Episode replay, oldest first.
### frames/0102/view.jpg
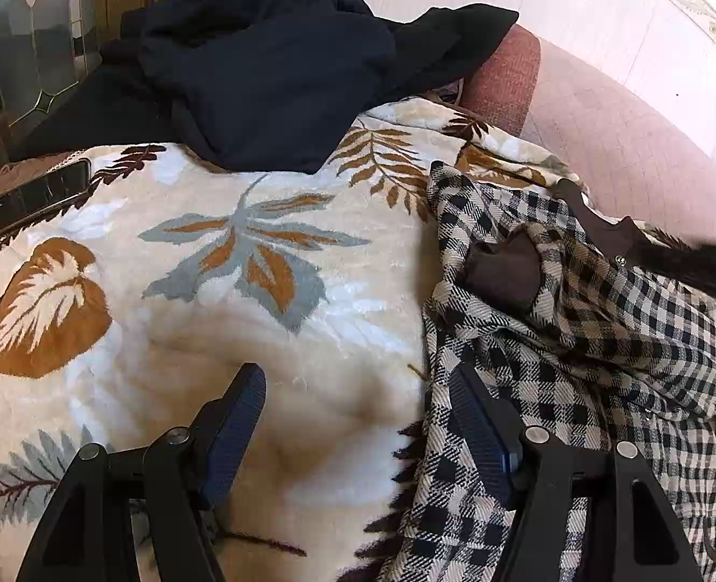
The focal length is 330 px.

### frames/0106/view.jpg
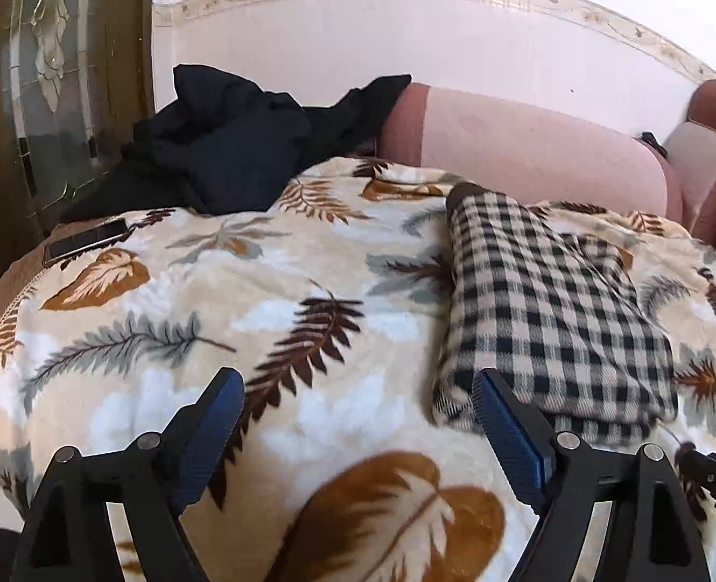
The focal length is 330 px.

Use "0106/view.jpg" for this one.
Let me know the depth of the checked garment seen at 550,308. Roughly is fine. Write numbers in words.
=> Twenty-three centimetres
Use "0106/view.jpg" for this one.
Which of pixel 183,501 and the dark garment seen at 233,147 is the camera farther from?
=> The dark garment seen at 233,147
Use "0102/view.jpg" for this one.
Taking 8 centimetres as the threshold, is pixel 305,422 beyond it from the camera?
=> Yes
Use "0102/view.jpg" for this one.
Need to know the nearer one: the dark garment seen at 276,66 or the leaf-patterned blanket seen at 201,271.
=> The leaf-patterned blanket
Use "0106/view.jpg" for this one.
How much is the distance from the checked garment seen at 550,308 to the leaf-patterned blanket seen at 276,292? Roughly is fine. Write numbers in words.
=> Twenty-five centimetres
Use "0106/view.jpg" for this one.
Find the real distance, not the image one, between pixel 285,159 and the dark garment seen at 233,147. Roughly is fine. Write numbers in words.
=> Nine centimetres
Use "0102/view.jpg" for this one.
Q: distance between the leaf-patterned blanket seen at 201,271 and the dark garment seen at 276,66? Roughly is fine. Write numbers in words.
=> Twenty centimetres
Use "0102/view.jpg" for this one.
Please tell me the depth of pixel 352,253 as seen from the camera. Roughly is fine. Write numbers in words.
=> Twenty-three centimetres
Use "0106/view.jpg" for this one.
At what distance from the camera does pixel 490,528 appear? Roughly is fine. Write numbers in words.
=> Fifteen centimetres
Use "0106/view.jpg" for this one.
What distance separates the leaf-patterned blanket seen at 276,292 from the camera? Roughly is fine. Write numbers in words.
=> Thirty-two centimetres
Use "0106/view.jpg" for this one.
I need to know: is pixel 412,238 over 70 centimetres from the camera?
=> No
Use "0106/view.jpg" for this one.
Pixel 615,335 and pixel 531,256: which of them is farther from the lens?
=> Pixel 531,256
